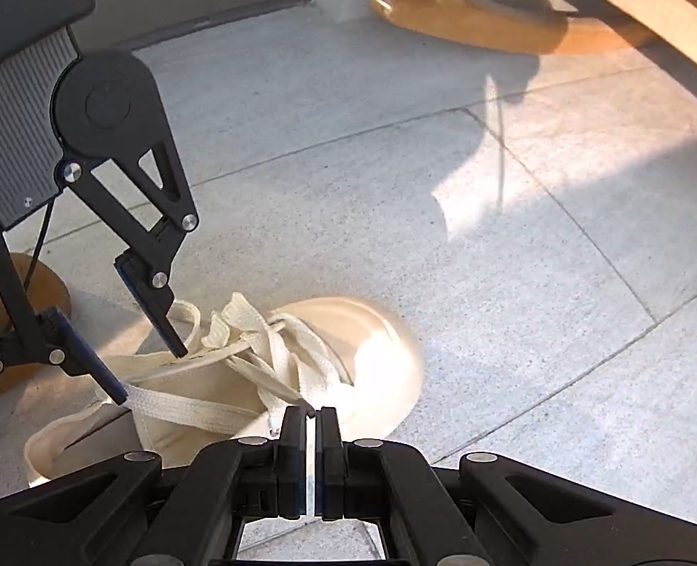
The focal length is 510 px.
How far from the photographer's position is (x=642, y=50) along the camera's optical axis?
67.1 centimetres

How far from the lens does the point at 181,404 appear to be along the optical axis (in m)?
0.248

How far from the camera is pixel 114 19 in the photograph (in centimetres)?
54.5

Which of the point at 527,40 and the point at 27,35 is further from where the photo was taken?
the point at 527,40

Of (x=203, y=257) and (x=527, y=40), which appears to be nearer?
(x=203, y=257)

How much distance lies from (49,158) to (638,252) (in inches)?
18.22

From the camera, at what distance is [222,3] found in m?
0.606

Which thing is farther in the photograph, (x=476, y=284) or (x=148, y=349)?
(x=476, y=284)

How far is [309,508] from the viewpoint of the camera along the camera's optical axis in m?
0.106

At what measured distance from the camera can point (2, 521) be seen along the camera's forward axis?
2.23 inches

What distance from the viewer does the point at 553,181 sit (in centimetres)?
47.6

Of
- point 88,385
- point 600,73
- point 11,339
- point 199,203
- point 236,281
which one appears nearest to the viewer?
point 11,339

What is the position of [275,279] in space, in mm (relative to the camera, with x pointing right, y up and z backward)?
(-55, 3, -397)

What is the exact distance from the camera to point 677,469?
315 millimetres

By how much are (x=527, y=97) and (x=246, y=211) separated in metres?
0.354

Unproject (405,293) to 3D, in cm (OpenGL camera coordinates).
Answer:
(4.3, -0.8, -39.4)

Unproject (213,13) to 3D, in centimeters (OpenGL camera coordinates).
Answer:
(-17.3, 36.1, -61.2)

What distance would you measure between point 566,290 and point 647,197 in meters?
0.178

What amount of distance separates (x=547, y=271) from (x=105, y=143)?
351 millimetres

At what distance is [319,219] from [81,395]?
9.29 inches

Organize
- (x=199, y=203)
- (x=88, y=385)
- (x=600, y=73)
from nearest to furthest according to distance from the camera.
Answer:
(x=88, y=385), (x=199, y=203), (x=600, y=73)

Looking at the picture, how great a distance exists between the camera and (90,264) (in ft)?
1.306

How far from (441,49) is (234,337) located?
493 mm
